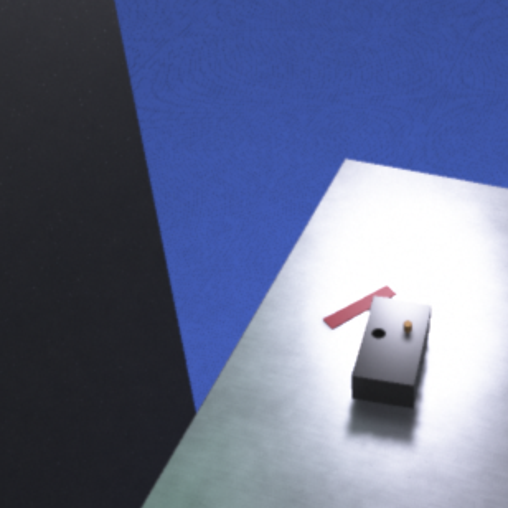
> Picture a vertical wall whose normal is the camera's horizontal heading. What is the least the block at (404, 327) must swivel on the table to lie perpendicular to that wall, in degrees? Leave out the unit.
22
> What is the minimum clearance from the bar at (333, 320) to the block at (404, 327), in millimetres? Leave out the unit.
13
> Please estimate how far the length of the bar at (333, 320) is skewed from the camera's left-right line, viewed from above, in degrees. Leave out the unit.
31
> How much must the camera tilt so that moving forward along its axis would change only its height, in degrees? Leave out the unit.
49
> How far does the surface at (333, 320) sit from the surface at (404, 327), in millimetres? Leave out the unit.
101
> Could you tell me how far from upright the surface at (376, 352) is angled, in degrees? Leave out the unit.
90
